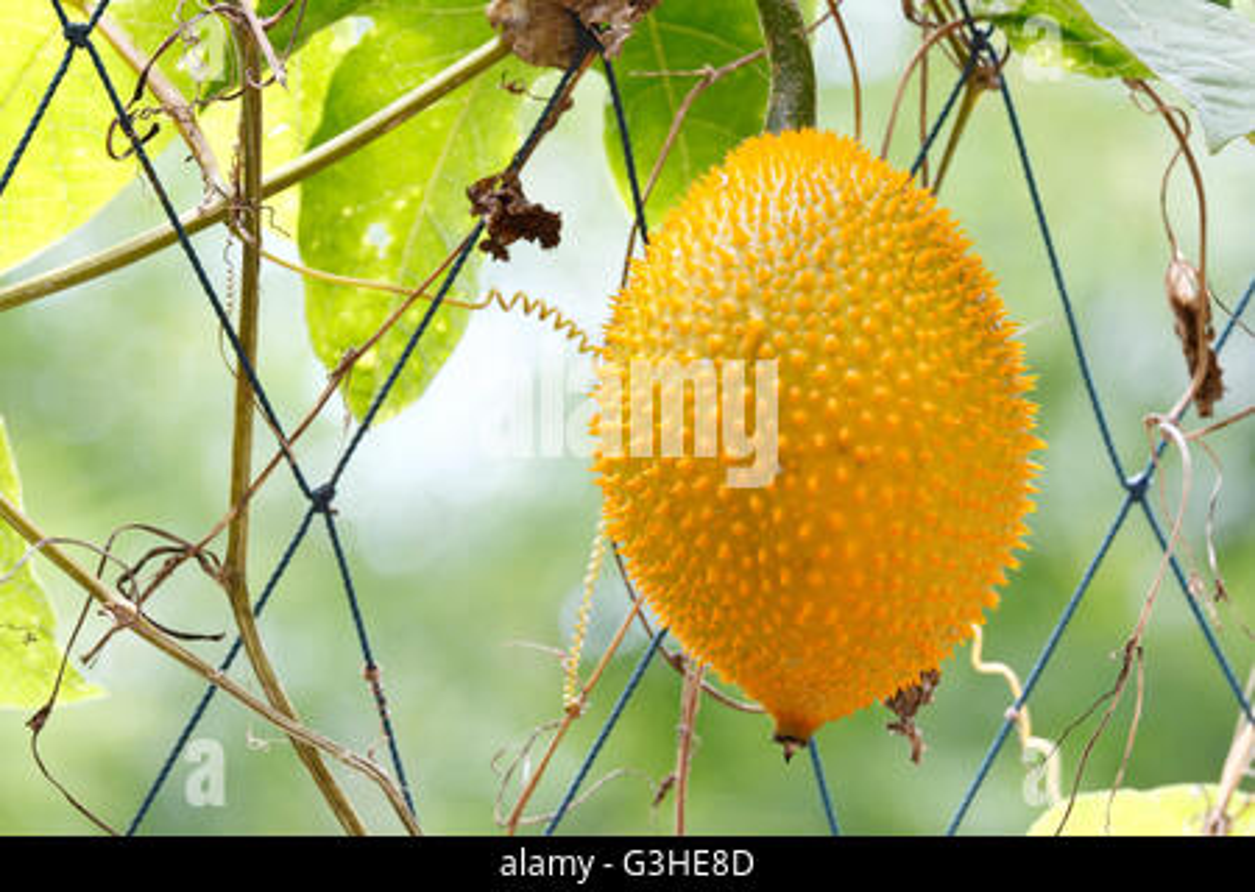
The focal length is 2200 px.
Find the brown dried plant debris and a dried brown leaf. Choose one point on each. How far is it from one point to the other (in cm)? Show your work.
Brown dried plant debris: at (1195, 333), depth ≈ 54.1 cm
Dried brown leaf: at (913, 709), depth ≈ 52.8 cm
Offset across the image ≈ 11.5 cm
Depth offset = 54.1 - 52.8 = 1.3 cm
Straight-line distance = √(offset across the image² + depth offset²) = √(11.5² + 1.3²) = 11.6 cm
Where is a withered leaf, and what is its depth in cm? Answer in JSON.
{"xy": [511, 216], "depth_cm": 51.2}
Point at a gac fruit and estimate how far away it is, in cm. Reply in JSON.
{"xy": [829, 422], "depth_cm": 44.0}
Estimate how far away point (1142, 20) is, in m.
0.477
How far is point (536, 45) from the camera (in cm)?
51.3
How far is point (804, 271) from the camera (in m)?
0.454
